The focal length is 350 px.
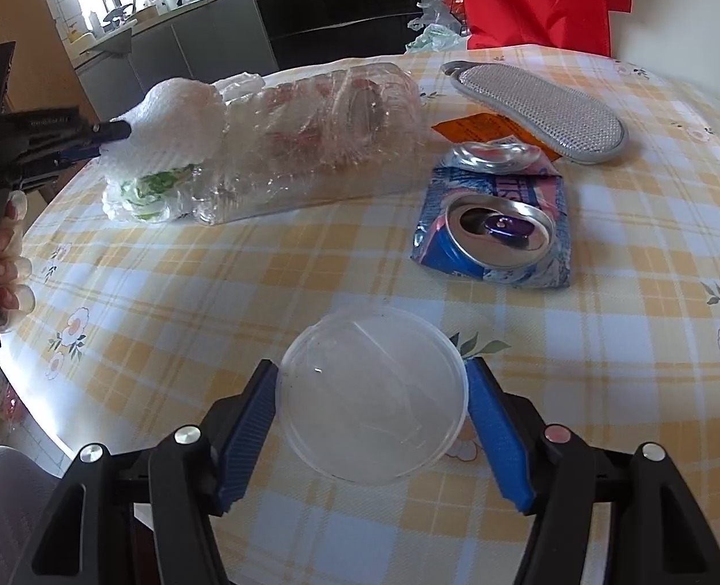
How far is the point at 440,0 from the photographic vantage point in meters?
1.041

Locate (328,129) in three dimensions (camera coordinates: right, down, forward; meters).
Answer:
(-0.022, -0.110, 0.220)

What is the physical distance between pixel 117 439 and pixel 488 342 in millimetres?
205

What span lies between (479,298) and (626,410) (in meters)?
0.089

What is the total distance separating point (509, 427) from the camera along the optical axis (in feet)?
0.248

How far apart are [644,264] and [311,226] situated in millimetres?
203

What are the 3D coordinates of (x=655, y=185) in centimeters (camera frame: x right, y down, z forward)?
(21.3, -7.5, 17.9)

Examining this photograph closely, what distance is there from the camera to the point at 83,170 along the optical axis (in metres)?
0.527

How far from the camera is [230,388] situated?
0.531 ft

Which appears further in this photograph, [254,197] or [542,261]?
[254,197]

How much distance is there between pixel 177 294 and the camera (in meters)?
0.212

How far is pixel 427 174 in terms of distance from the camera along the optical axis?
22.9cm

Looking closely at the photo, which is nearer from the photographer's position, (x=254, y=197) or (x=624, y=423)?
(x=624, y=423)

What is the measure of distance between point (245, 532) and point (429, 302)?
13.5 cm

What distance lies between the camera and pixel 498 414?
0.271 feet

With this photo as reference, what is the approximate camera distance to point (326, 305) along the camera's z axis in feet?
0.591

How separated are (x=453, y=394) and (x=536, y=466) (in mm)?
49

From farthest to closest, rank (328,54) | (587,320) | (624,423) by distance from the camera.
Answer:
(328,54) → (587,320) → (624,423)

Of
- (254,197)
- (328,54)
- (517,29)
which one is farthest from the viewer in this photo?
(328,54)

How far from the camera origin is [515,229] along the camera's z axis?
0.475ft

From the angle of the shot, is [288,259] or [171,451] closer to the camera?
[171,451]

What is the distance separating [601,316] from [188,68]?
6.865 ft

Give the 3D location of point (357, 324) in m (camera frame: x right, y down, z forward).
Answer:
(-0.001, 0.012, 0.135)
